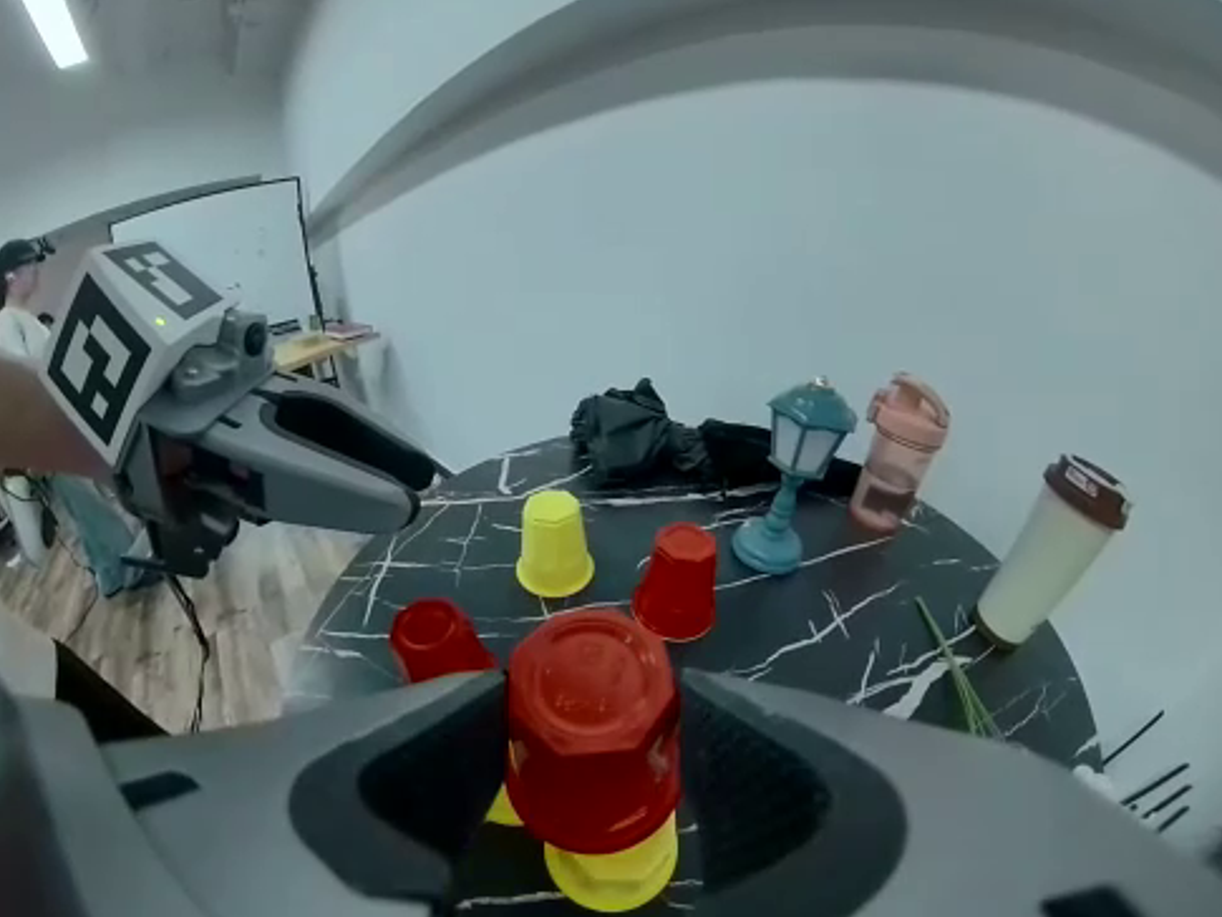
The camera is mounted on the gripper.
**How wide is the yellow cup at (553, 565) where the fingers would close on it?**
Probably around 5.5 centimetres.

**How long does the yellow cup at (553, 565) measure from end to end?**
Around 9.7 centimetres long.

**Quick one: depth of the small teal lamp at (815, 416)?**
28.0 centimetres, roughly.

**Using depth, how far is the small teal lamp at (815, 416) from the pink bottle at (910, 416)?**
I get 20.1 centimetres.

